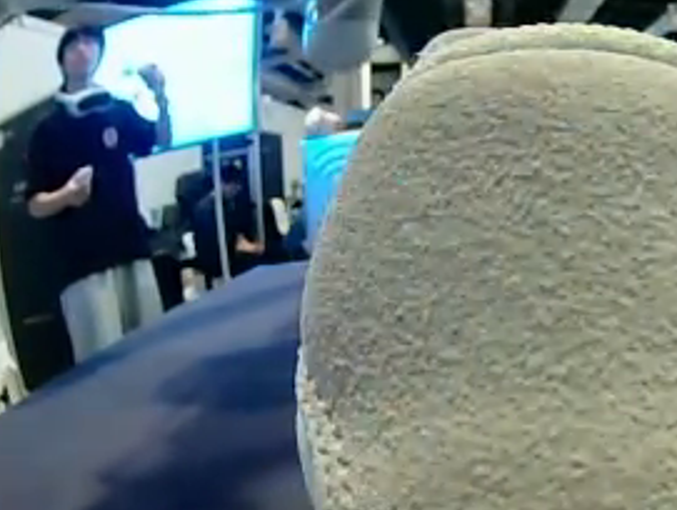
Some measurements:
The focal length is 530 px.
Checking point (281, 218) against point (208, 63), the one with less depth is point (208, 63).
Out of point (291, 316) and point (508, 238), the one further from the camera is point (291, 316).
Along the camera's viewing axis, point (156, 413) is 13 inches out.
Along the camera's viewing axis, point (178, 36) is 84 inches out.
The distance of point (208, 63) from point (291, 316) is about 74 inches.
